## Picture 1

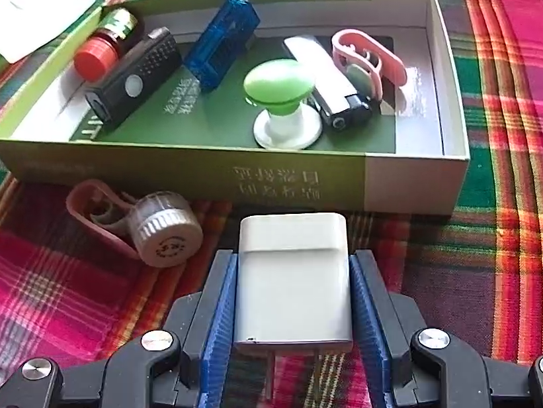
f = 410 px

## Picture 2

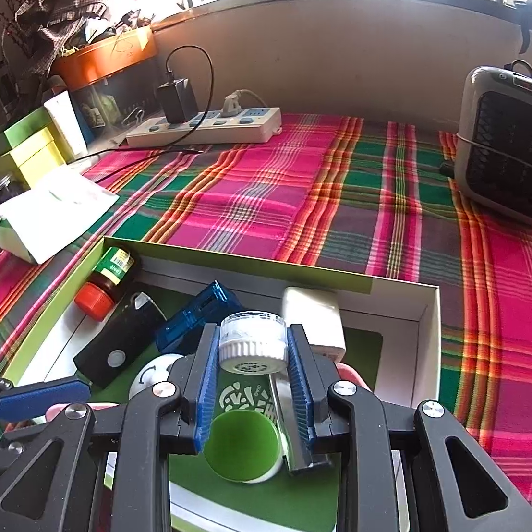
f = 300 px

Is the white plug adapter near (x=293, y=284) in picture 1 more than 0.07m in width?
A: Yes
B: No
B: No
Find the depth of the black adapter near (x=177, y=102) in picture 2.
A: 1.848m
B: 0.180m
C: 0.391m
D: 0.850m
C: 0.391m
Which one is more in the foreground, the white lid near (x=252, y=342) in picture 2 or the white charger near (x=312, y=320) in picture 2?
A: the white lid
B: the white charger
A: the white lid
